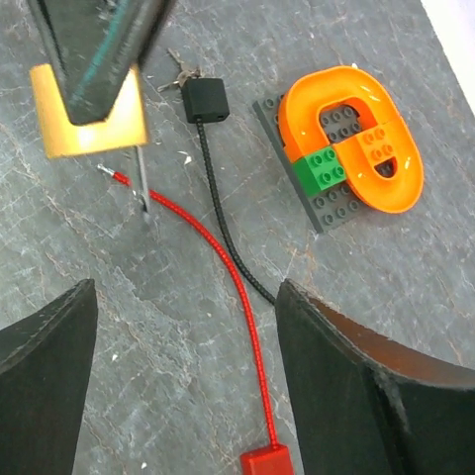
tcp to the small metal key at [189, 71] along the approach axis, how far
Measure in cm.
roughly 25.2 cm
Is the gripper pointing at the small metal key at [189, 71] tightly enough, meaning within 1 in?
no
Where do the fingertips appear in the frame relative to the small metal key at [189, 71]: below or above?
below
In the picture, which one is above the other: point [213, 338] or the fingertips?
the fingertips
